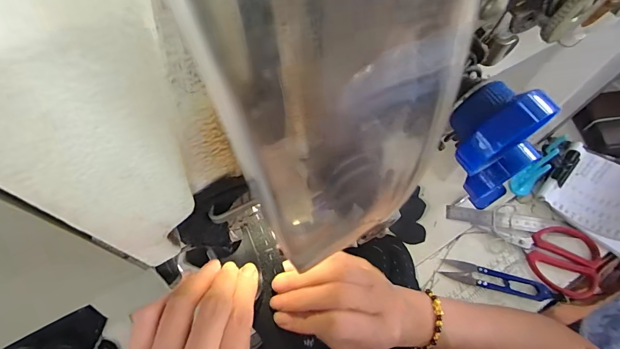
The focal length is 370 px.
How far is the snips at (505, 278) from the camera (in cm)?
43.4
